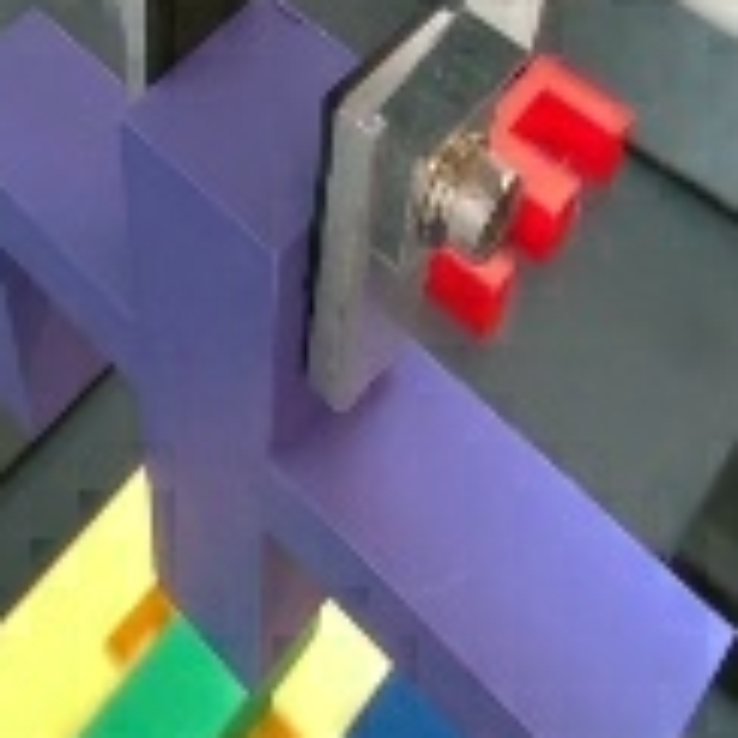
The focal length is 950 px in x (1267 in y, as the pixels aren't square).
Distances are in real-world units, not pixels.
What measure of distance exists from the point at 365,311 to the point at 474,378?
1.352ft

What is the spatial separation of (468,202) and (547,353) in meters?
0.451

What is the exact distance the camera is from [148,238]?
14.8 centimetres

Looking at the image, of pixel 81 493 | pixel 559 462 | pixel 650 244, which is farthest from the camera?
pixel 650 244

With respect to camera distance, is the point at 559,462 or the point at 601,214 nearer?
the point at 559,462

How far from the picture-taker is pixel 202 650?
351 millimetres

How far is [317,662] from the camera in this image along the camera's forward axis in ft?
1.257

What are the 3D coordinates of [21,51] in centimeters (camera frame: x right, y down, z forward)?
(-7.4, -5.1, 19.6)

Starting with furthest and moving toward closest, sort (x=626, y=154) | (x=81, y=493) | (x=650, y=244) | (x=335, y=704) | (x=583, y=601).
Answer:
(x=626, y=154), (x=650, y=244), (x=81, y=493), (x=335, y=704), (x=583, y=601)

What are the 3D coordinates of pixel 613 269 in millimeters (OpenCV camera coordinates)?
(143, -44, 602)

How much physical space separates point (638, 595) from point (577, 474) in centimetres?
37.5

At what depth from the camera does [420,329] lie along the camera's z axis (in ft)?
1.833

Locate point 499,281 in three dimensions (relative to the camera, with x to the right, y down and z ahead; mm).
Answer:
(69, -35, 541)

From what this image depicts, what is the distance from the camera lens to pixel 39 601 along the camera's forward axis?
37.7 centimetres

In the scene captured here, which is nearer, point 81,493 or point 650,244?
point 81,493

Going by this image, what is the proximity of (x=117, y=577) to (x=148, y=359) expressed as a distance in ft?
0.787

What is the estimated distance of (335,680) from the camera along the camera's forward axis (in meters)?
0.381

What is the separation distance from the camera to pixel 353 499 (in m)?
0.154

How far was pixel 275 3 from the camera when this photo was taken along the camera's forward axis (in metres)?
0.154

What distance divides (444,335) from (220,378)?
41.1 centimetres

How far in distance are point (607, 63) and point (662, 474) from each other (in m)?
0.231

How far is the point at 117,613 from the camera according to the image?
0.380 m
